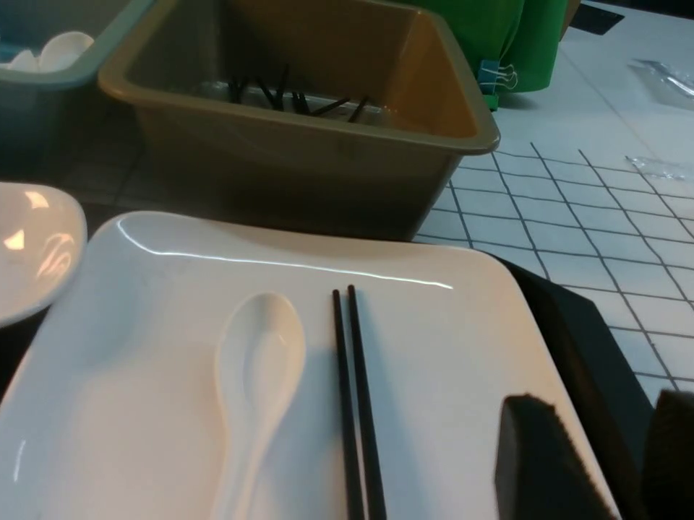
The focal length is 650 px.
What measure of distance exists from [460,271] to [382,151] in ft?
0.296

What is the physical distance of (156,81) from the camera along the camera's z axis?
1.434ft

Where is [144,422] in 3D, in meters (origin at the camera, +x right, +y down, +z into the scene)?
(-0.088, 0.071, 0.286)

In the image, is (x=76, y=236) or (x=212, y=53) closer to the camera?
(x=76, y=236)

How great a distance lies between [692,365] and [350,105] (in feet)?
1.256

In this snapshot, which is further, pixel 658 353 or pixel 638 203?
pixel 638 203

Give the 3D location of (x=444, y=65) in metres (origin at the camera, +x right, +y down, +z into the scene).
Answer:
(0.078, -0.155, 0.525)

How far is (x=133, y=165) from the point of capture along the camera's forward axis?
47.3cm

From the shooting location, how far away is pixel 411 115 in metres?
0.597

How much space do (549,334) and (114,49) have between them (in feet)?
0.999

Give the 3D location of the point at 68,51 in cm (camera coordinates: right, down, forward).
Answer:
(-22.7, -17.0, 54.6)

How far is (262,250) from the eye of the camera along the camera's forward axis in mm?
396

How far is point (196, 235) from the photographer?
1.267 feet

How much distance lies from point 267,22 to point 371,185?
0.279 metres

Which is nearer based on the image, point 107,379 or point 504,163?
point 107,379

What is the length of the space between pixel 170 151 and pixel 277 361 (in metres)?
0.147

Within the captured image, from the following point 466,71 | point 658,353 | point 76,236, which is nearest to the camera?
point 76,236

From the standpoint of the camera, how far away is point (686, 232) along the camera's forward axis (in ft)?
1.781

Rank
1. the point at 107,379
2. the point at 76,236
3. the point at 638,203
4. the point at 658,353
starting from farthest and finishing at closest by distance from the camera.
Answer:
the point at 638,203 → the point at 658,353 → the point at 76,236 → the point at 107,379

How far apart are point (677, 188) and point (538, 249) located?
22.3 cm

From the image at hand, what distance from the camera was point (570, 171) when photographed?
60.9 centimetres

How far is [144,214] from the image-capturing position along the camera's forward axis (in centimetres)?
37.6

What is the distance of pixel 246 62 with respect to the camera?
62.6cm
